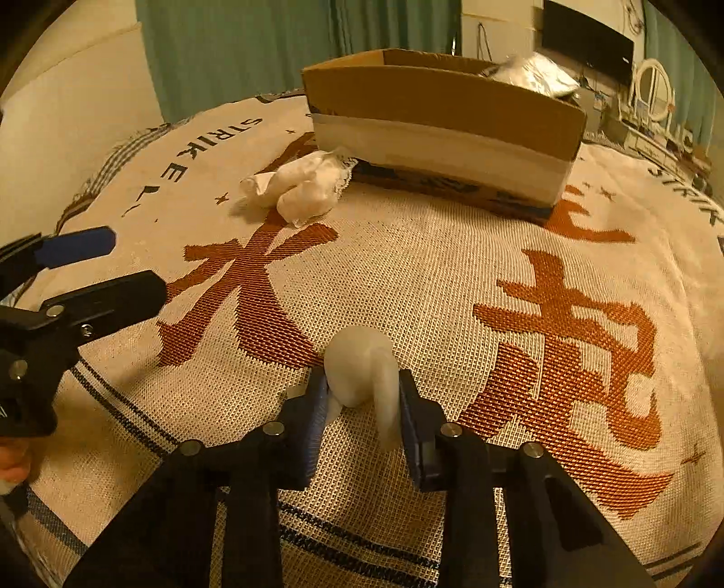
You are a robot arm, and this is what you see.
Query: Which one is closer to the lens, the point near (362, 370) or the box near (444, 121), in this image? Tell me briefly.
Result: The point near (362, 370) is closest.
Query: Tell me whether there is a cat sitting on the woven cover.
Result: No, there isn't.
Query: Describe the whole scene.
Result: A black gripper holds a soft, whitish item above a cream woven cover with large rust-coloured characters and dark stripes. A crumpled white item and a cardboard box rest on the cover, and another black gripper reaches in from the left. Green curtains, a dark wall-mounted screen and a mirror are in the background.
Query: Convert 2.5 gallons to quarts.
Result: 2.5 gallons is equal to 10 quarts.
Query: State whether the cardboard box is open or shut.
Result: The cardboard box is open at the top.
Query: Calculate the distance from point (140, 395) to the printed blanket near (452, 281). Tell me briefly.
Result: About 19.8 centimetres, straight-line.
